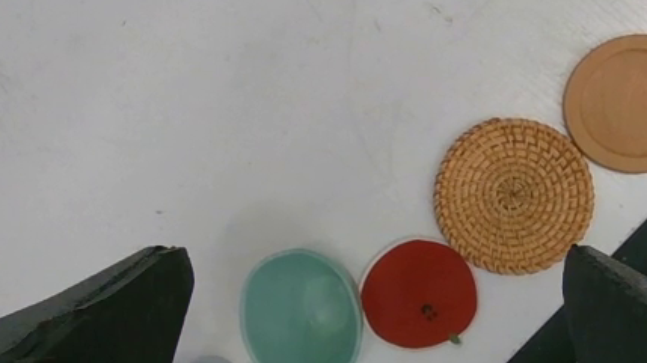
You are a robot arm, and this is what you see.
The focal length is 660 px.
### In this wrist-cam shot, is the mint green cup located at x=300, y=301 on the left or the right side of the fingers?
left

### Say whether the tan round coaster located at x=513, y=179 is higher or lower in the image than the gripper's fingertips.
higher

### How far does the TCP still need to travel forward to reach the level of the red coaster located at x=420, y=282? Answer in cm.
16.5 cm

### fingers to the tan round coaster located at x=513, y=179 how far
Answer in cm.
31.5 cm

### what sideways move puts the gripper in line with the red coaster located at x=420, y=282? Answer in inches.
right by 1.2 in

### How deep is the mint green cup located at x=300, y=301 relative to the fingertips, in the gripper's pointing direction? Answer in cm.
16.0 cm

